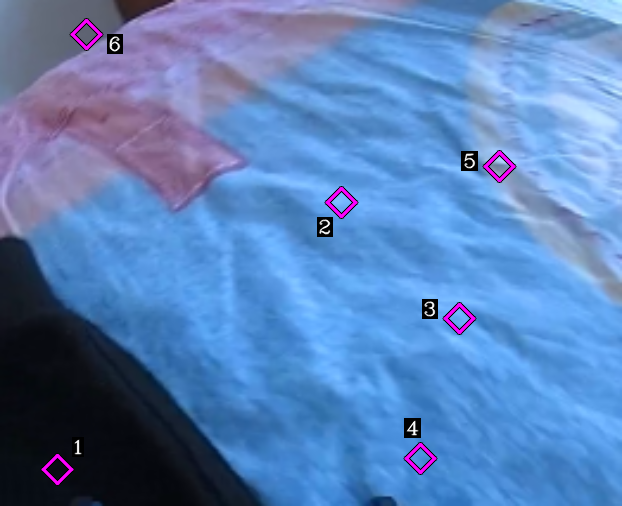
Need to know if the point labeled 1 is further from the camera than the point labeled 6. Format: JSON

{"result": false}

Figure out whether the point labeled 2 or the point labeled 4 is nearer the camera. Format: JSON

{"result": "point labeled 4"}

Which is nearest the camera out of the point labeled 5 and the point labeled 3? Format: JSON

{"result": "point labeled 3"}

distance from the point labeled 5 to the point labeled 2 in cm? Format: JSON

{"result_cm": 7.1}

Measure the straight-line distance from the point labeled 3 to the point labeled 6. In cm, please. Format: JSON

{"result_cm": 205.3}

